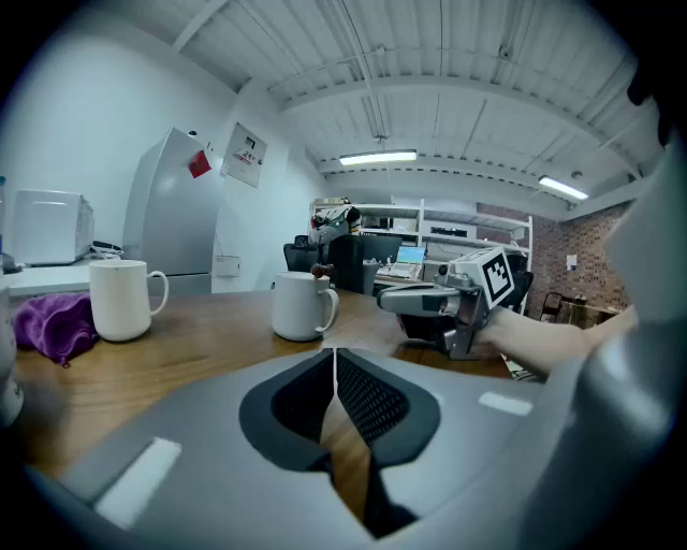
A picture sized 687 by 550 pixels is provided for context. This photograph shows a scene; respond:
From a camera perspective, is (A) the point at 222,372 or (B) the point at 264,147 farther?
(B) the point at 264,147

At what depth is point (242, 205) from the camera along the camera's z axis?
4.600ft

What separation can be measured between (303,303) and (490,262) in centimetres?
24.7

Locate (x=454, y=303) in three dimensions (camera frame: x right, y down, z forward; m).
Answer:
(0.131, 0.035, 0.167)

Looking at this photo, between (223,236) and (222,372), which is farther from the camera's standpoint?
(223,236)

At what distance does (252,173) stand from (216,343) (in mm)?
1870

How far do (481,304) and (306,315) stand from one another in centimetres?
22.5

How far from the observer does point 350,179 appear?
3.018 m

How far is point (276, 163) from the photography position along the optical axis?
170.9cm

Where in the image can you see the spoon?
(319, 269)

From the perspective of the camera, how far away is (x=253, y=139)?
4.268ft

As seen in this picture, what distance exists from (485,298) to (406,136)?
2.815 meters

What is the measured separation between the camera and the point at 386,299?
0.188m

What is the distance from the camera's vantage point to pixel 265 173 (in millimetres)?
1594

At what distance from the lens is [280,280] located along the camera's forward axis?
22.6 centimetres

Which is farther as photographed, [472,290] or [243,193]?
[243,193]

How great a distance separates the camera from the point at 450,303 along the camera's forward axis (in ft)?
0.549

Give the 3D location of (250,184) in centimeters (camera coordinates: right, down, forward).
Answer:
(-96.8, -93.7, 143.7)
